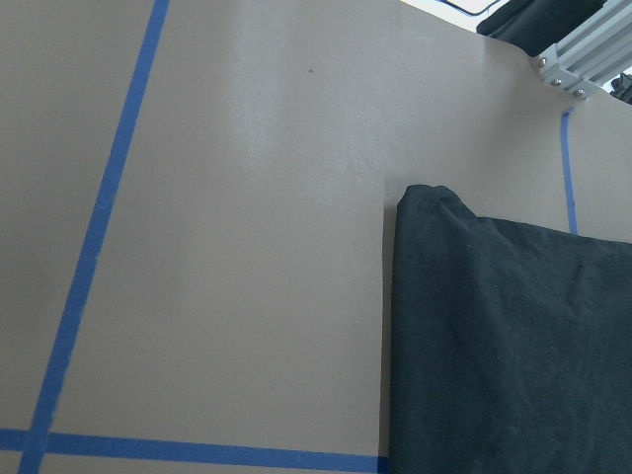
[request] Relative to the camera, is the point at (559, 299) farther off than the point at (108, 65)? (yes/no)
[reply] Yes.
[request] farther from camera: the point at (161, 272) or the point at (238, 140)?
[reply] The point at (238, 140).
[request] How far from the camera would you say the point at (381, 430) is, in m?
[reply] 0.305 m.
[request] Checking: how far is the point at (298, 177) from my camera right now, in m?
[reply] 0.338 m.
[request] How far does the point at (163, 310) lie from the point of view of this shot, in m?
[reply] 0.274 m.
